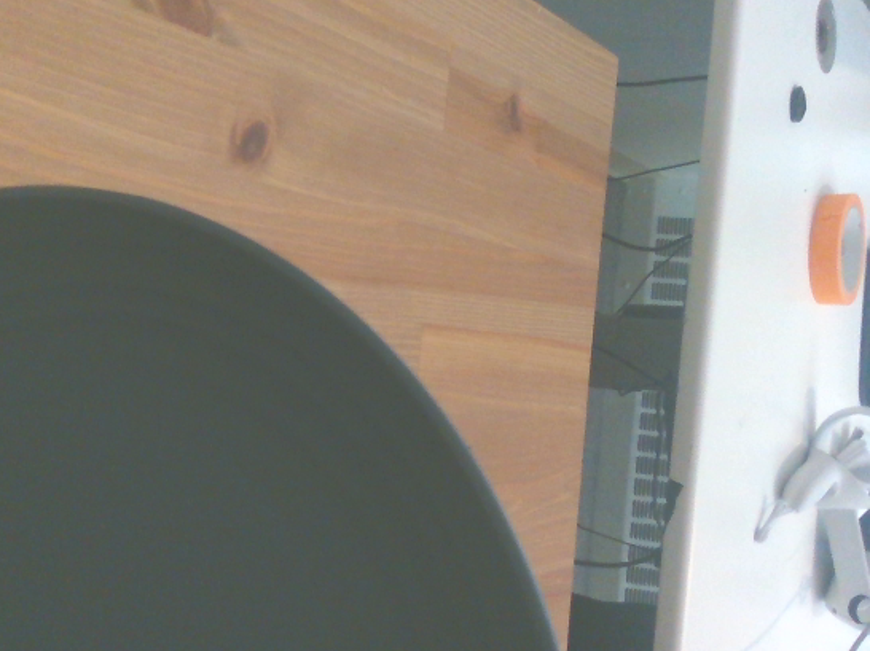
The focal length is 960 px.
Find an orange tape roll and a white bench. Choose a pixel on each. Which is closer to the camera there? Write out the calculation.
Orange tape roll: pixel (838, 249), depth ≈ 87.8 cm
White bench: pixel (759, 338), depth ≈ 79.0 cm
Depths: 79.0 < 87.8
Closer: white bench
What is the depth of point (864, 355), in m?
1.072
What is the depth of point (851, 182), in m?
0.982
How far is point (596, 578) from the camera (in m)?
2.051
